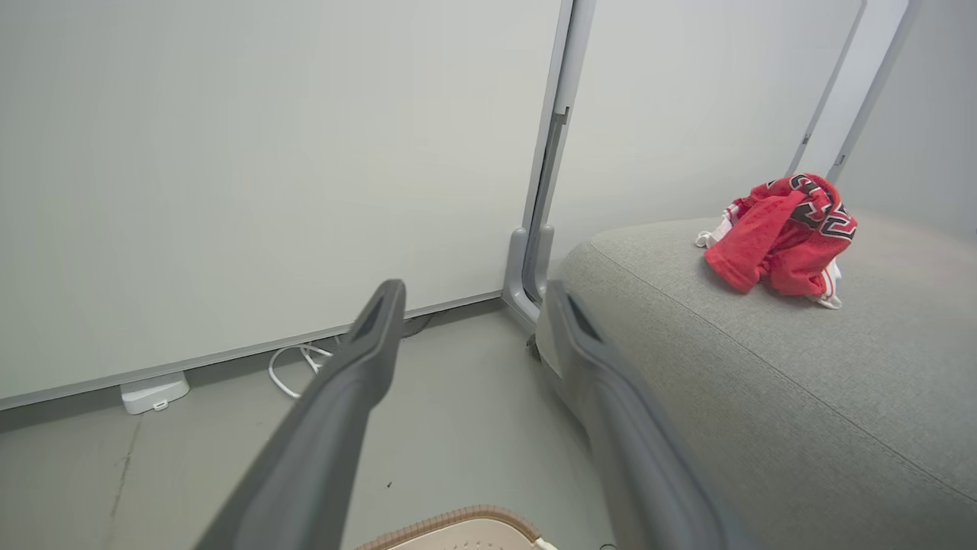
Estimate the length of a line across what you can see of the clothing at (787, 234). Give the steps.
Actual size: about 15.4 cm
Endpoints: (720, 223), (847, 245)
Size in the image = sqrt((847 - 720)^2 + (245 - 223)^2) = 129 px
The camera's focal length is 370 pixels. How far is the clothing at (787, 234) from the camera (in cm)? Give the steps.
Distance from the camera = focal length * actual size / size in the image = 370 * 15.4 / 129 = 44.2 cm
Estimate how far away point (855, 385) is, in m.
0.32
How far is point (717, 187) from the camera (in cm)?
115.2
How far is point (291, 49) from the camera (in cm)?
48.3
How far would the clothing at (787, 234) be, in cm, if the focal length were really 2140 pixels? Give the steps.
Distance from the camera = focal length * actual size / size in the image = 2140 * 15.4 / 129 = 255.5 cm
